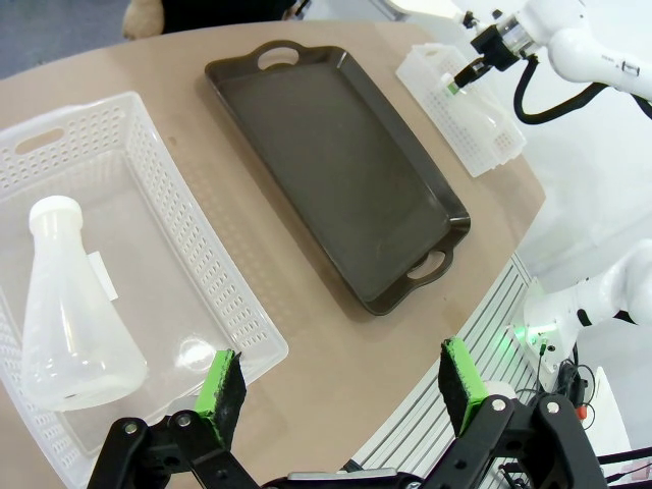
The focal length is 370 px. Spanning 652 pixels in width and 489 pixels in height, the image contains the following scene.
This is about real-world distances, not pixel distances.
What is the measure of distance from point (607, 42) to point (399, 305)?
139.7 centimetres

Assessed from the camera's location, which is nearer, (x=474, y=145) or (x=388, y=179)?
(x=388, y=179)

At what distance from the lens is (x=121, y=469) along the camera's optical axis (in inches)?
2.85

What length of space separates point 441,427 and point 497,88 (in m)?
1.34

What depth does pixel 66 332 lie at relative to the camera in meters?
0.20

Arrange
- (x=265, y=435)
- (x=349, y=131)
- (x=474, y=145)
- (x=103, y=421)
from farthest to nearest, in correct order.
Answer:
(x=474, y=145) > (x=349, y=131) > (x=265, y=435) > (x=103, y=421)

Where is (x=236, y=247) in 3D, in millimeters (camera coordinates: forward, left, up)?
(383, 94, 3)

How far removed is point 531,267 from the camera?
5.282 ft

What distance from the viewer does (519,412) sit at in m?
0.09

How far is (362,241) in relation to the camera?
0.47 meters

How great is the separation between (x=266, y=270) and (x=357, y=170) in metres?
0.21

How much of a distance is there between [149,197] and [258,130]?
172 millimetres

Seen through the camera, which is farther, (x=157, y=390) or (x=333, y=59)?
(x=333, y=59)

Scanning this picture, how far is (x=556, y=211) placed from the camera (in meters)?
1.42

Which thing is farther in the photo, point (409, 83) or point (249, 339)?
point (409, 83)

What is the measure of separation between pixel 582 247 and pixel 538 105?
2.157ft

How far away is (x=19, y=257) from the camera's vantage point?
258mm

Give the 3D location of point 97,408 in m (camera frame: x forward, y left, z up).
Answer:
(0.256, 0.198, -0.137)

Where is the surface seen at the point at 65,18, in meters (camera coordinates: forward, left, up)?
(1.173, 1.229, 1.091)

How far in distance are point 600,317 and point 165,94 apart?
0.95 metres

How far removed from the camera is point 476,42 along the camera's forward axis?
58.4 centimetres

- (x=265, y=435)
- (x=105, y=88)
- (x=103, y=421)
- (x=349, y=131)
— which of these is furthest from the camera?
(x=349, y=131)

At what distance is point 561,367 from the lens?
907mm
